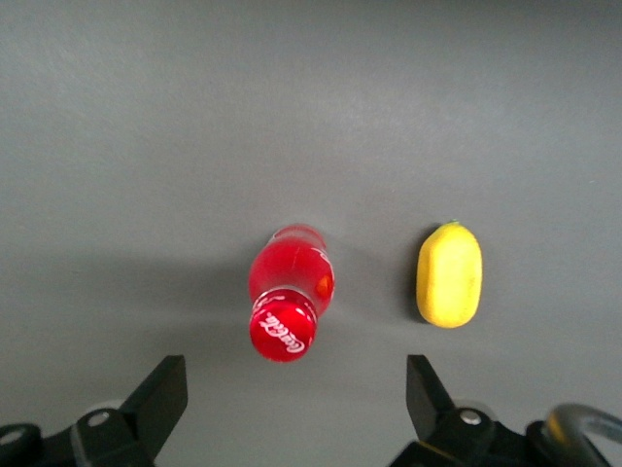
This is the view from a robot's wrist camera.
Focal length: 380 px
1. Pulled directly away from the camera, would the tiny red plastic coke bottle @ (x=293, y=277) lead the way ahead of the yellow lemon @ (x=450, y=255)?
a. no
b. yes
a. no
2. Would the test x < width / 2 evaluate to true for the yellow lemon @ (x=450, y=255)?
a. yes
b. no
b. no
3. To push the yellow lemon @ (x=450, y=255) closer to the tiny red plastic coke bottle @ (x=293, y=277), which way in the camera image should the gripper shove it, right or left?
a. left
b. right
a. left
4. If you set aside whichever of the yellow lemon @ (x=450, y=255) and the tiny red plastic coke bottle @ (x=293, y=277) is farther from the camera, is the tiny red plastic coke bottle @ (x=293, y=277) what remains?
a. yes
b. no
a. yes
